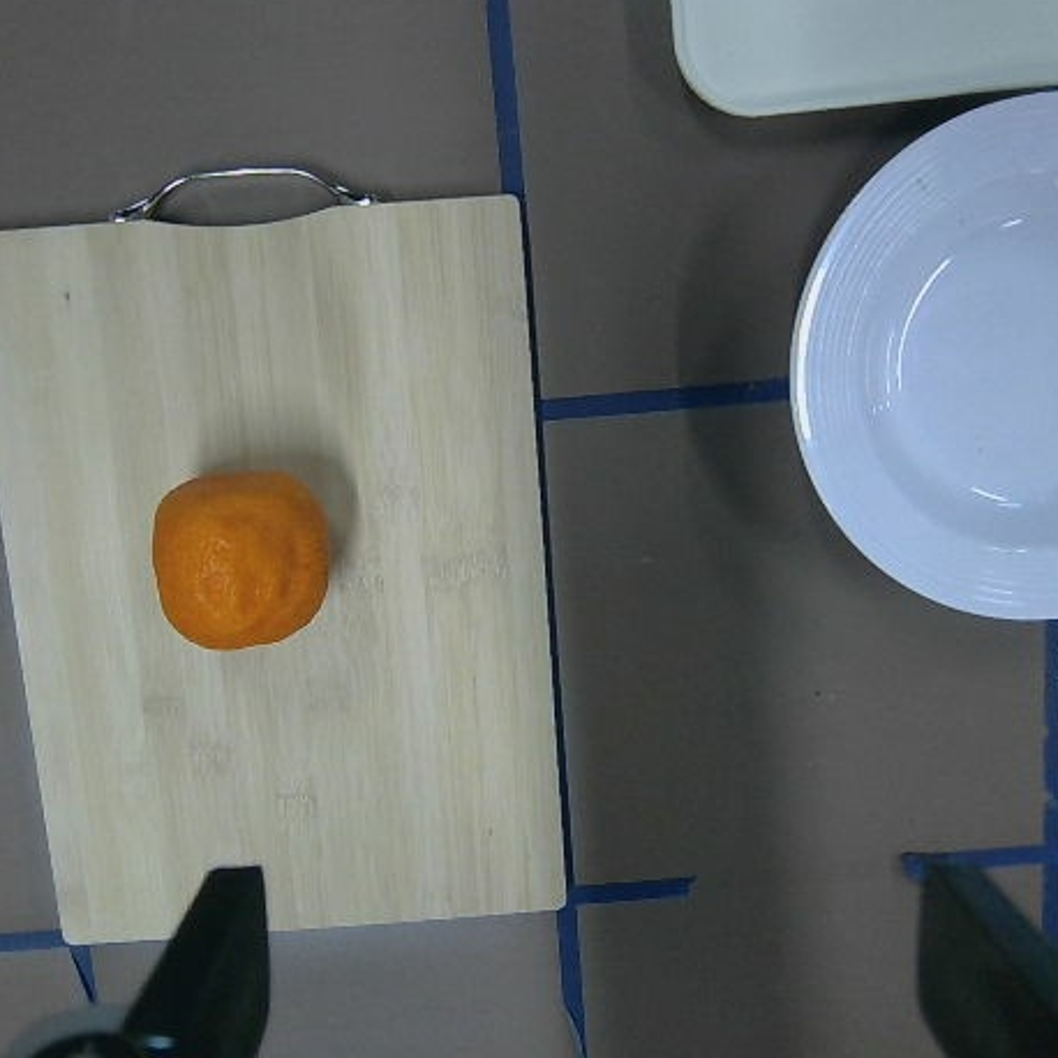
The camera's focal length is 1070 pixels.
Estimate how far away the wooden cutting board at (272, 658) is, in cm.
49.8
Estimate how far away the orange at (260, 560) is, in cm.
41.9
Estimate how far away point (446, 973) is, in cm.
53.0
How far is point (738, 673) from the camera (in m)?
0.507
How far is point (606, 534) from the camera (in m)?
0.496
